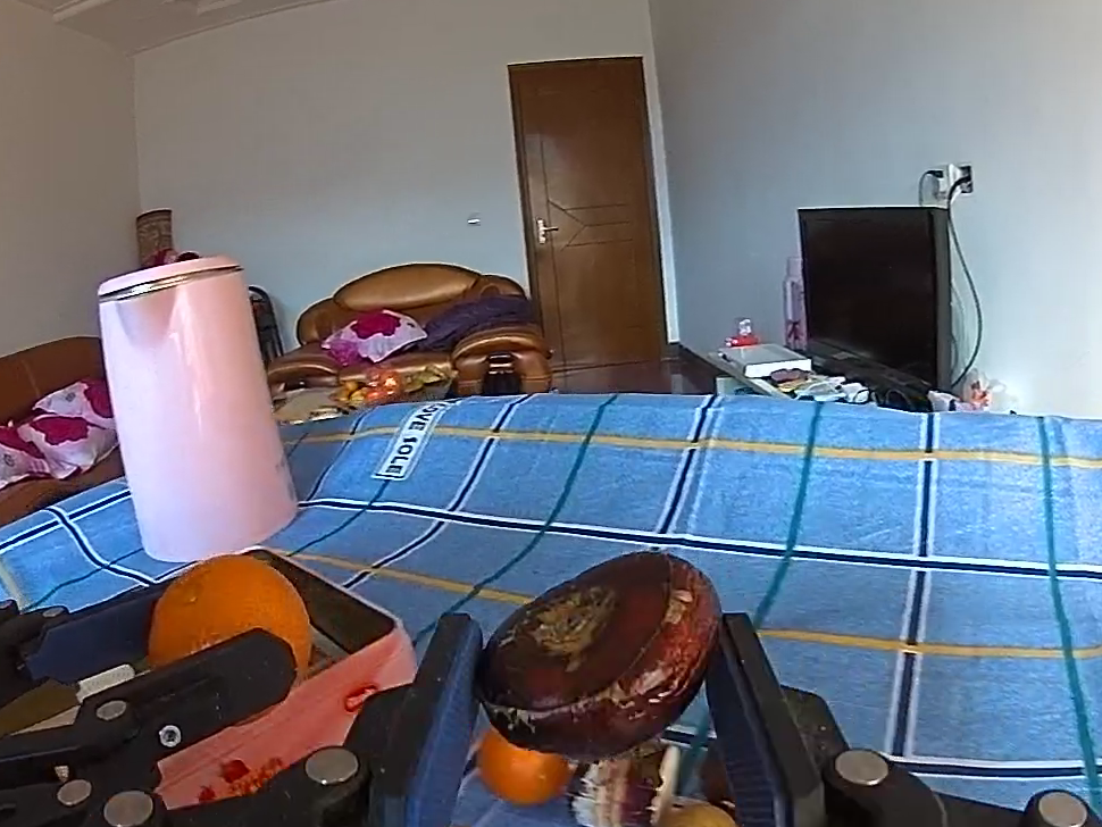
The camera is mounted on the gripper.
* **farther item, the dark reddish-brown wrinkled fruit vs the tall pale pink kettle:** The tall pale pink kettle
* **the dark reddish-brown wrinkled fruit width across:** 4 centimeters
